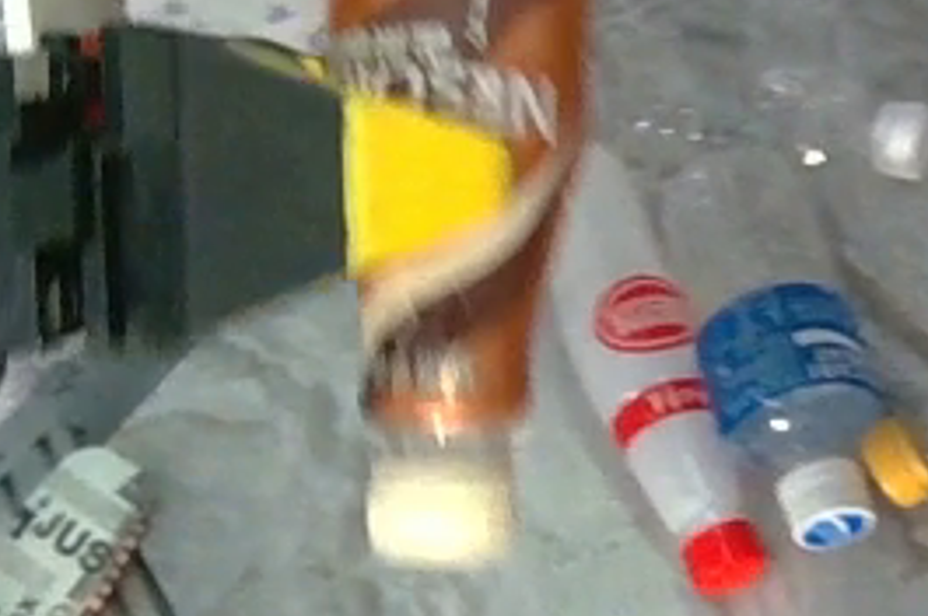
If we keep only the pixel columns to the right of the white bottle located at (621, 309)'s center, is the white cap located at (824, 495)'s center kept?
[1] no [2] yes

[2] yes

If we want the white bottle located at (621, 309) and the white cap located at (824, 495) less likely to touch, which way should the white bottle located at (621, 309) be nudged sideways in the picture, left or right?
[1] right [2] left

[2] left

